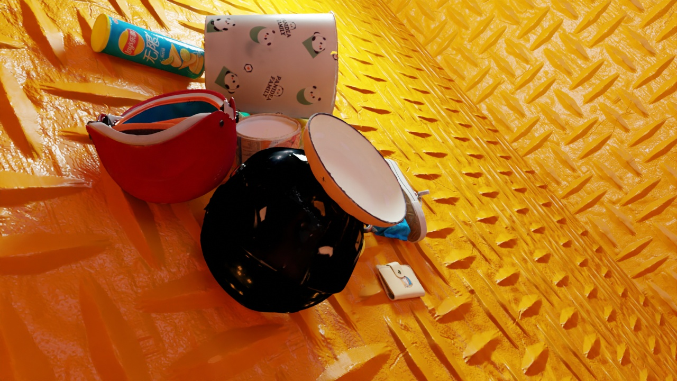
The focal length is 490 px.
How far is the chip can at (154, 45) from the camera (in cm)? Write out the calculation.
Edge pixels: (92, 30), (203, 69)
Actual size across the line of sight ≈ 23.5 cm
Size in pixels = sqrt((203 - 92)^2 + (69 - 30)^2) = 118 px
Distance from the camera = focal length * actual size / size in pixels = 490 * 23.5 / 118 = 97.6 cm
